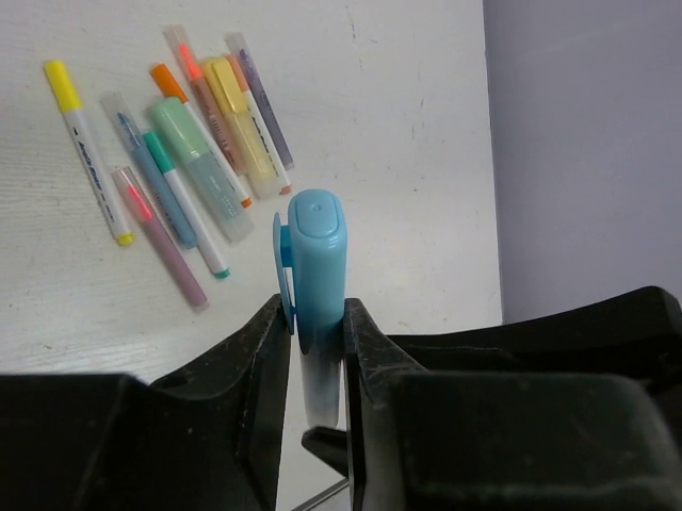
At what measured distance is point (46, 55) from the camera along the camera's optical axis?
264 mm

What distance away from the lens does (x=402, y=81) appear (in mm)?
491

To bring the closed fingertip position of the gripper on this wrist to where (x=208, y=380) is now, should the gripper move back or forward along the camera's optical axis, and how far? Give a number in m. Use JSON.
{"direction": "back", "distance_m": 0.075}

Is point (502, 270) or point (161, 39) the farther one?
point (502, 270)

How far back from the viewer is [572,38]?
579mm

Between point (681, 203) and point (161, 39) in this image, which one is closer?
point (161, 39)

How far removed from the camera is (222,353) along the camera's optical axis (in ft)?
0.299

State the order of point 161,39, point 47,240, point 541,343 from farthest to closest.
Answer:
point 161,39, point 47,240, point 541,343

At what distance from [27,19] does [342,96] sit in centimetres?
26.4

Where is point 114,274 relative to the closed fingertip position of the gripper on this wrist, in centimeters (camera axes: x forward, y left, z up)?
(14.3, 14.8, 0.6)

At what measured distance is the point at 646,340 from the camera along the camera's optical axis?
0.450 ft

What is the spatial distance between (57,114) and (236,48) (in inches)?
5.95

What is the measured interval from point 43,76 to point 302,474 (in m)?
0.384

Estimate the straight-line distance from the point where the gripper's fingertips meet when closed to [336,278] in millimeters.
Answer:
41

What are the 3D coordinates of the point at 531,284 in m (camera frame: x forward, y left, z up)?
(0.670, -0.319, -0.041)

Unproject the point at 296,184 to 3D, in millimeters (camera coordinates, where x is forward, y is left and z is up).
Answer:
(394, 34, 70)

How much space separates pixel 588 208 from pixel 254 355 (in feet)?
2.100

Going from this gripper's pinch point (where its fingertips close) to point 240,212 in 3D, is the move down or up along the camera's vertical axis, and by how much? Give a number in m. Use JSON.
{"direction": "up", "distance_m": 0.055}

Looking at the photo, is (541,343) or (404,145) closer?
(541,343)

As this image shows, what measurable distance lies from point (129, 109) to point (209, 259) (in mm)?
122

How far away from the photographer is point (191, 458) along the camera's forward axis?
51 mm

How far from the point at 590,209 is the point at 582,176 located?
0.049m

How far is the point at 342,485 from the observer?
17.03 inches

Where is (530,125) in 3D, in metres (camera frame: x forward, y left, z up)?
(0.637, -0.302, 0.206)

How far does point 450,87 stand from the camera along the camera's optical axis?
555 mm

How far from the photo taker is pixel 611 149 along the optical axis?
56.4cm

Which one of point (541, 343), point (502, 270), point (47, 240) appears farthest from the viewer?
point (502, 270)
